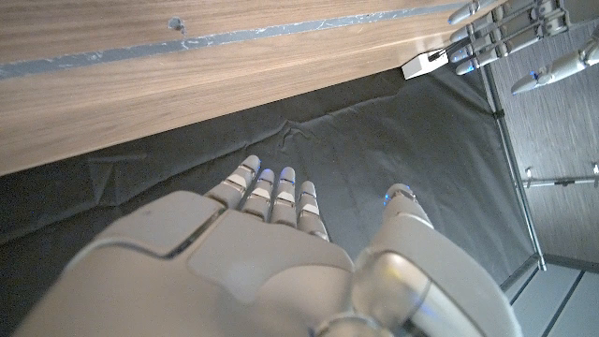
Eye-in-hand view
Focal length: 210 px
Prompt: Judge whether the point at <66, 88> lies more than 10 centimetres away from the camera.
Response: yes

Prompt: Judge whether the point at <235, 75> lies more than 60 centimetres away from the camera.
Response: no

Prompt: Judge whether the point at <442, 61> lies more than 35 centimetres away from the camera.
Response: yes

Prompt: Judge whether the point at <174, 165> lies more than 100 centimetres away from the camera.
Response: no

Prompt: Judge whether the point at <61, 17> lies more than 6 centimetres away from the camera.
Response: yes

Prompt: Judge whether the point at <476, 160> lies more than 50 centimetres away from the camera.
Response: yes

